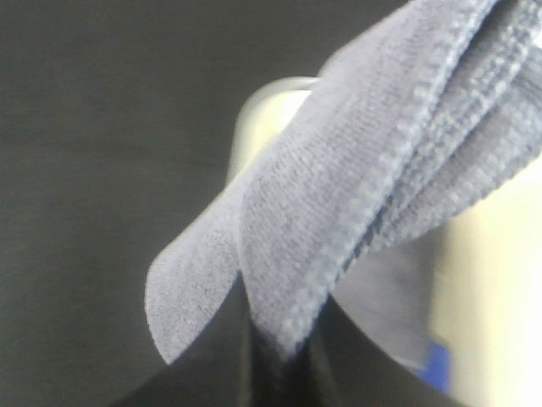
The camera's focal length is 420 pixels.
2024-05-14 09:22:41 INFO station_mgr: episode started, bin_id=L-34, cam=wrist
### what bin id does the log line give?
The bin id in the log is L-34.

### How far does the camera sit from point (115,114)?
The depth is 0.543 meters.

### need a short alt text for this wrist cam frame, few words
Grey cloth hanging over a pale yellow object

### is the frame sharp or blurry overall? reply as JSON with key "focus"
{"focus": "blurry"}

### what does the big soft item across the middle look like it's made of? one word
Fabric

